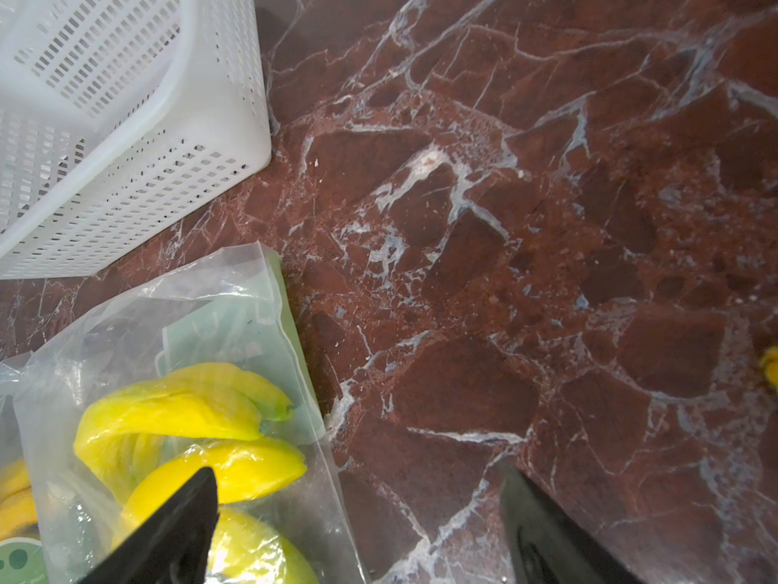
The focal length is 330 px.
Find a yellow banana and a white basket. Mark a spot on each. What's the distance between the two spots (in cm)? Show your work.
Yellow banana: pixel (206, 374), depth ≈ 20.6 cm
White basket: pixel (122, 147), depth ≈ 17.6 cm
Difference in the image plane ≈ 12.4 cm
Depth difference = 20.6 - 17.6 = 3.0 cm
Total distance = sqrt(difference in the image plane^2 + depth difference^2) = sqrt(12.4^2 + 3.0^2) = 12.8 cm
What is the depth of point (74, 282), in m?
0.40
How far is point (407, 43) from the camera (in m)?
0.23
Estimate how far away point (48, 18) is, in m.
0.33
